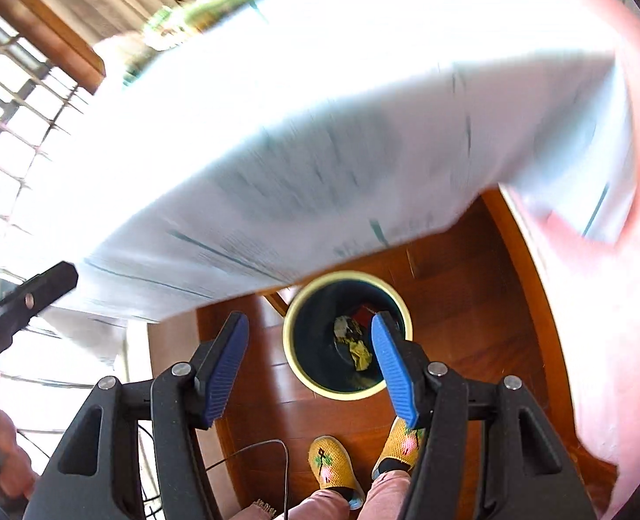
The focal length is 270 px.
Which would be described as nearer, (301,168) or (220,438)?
(301,168)

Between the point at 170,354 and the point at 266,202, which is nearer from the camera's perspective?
the point at 266,202

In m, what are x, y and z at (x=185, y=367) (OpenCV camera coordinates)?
(-0.043, 0.036, 0.075)

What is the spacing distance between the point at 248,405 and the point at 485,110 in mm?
894

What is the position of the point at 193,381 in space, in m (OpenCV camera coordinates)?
(-0.039, 0.039, 0.072)

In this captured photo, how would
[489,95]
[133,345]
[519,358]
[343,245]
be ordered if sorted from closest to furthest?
[489,95]
[343,245]
[519,358]
[133,345]

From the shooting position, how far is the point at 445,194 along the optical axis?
0.144 metres

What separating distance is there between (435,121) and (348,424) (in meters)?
0.745

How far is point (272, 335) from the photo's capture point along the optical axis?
0.789m

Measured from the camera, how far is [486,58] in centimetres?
6.7

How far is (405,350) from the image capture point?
0.298 ft

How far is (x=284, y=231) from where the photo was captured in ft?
0.484

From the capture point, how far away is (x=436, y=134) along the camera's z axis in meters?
0.097

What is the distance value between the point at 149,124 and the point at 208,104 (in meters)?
0.060

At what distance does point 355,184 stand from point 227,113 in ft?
0.217

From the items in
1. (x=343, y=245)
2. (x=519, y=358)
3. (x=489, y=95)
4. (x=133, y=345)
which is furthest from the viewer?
(x=133, y=345)

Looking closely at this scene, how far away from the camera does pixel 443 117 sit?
9.0 centimetres

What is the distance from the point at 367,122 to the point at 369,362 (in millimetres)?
596

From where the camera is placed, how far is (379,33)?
0.083m

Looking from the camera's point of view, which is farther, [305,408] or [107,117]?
[305,408]

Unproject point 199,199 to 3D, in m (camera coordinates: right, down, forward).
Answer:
(-0.055, -0.027, 0.111)

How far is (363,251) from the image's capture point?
21.7cm

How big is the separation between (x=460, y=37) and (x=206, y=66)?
146mm
